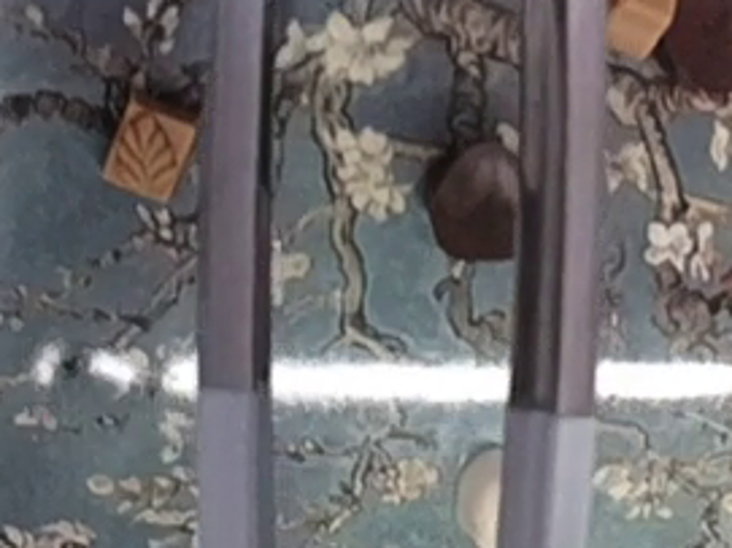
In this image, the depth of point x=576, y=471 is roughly 2.6 in.
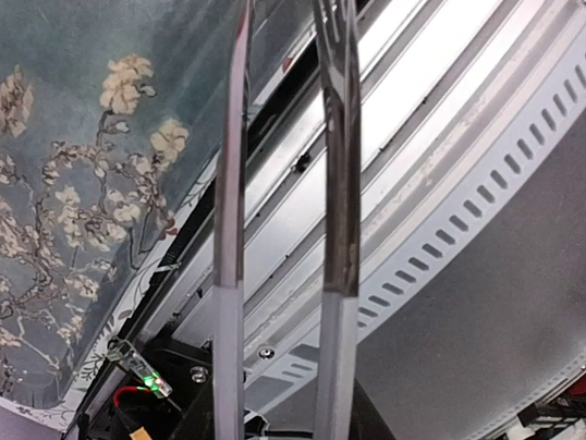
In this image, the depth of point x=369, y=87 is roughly 5.7 in.
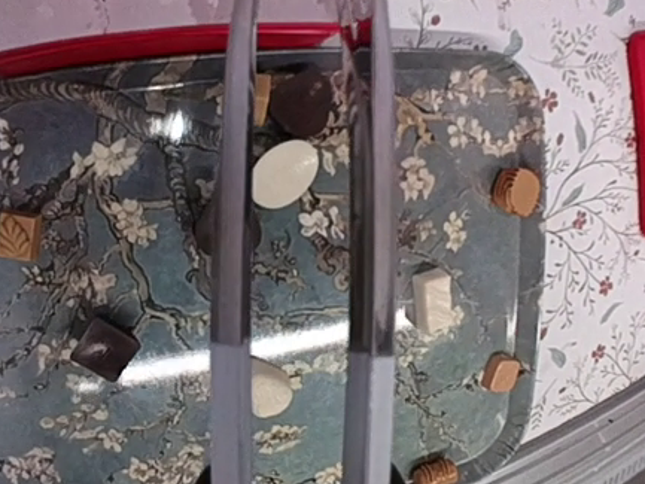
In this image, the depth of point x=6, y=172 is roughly 8.4 in.
